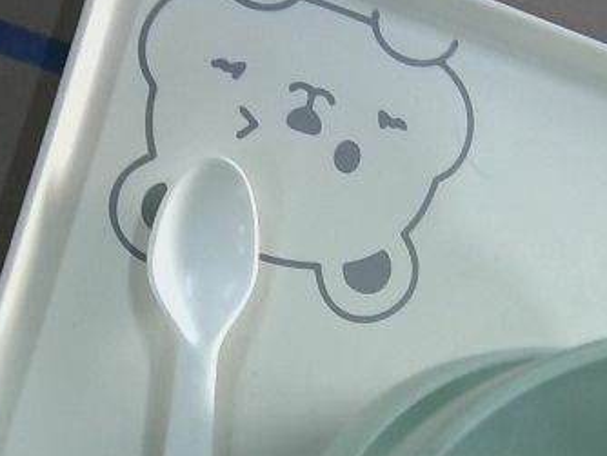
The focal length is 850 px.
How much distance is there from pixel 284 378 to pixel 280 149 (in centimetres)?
7.1

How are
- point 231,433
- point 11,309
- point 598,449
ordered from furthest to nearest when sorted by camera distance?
point 231,433 → point 11,309 → point 598,449

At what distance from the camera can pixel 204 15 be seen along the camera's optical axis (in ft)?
0.84

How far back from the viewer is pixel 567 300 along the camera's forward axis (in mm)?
293

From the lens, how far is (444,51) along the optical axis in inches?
11.08

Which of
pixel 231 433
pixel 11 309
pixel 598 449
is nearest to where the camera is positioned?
pixel 598 449

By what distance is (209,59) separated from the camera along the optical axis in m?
0.26

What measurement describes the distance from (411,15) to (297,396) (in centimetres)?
12.7

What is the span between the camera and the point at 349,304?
268mm

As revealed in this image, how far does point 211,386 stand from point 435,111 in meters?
0.11

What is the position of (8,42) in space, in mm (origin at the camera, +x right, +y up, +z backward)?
(-85, 54, -240)

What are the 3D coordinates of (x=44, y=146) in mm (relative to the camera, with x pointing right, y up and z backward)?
(-73, 23, -233)

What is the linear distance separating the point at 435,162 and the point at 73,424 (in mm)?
140

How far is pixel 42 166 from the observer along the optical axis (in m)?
0.23

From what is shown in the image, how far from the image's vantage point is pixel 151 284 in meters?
0.24

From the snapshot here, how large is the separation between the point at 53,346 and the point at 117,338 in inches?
0.73

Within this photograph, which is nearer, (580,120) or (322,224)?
(322,224)

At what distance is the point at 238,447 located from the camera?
255mm

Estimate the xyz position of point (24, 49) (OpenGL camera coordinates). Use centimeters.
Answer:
(-8.1, 5.2, -24.1)

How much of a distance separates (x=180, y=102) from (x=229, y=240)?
0.04m

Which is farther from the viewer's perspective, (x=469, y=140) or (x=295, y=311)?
(x=469, y=140)

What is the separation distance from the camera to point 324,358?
265 millimetres
